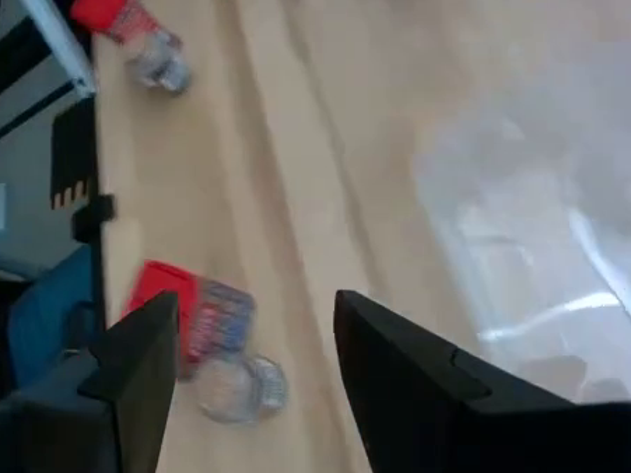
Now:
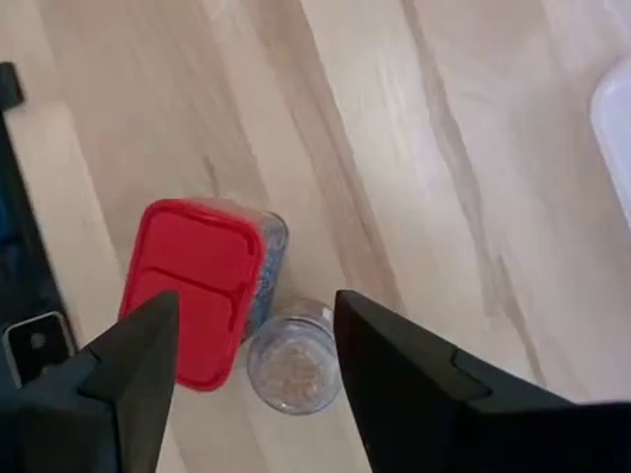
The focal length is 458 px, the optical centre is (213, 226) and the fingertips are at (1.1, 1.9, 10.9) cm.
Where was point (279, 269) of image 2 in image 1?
[245, 334]
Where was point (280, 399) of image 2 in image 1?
[215, 412]
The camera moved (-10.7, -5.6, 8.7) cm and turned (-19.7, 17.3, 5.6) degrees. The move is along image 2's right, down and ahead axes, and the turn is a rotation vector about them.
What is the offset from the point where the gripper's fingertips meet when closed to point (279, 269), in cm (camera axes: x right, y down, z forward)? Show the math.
Same point in image 1: (245, 334)
Lens distortion: small
Without the rotation = (245, 334) rotated by (19.7, -17.3, -5.6) degrees = (107, 177)
Parallax in x = 107 - 279 = -172 px
Pixels from centre = 107 - 213 = -106 px
Depth = (focal length * move right - pixels from centre * move ahead) / parallax = (458 * (-10.7) - (-106) * 8.7) / (-172) = (-4900.6 - (-922.2)) / (-172) = -3978.4 / (-172) = 23.1 cm
Right of the camera = (x - centre x) * depth / focal length = (279 - 213) * 23.1 / 458 = 3.3 cm
Down from the camera = (y - centre y) * depth / focal length = (269 - 226) * 23.1 / 458 = 2.2 cm
Offset = (right, down, depth) - fingertips = (3.3, 2.2, 23.1) - (1.1, 1.9, 10.9) = (2.2, 0.3, 12.2) cm
Between the fingers? no
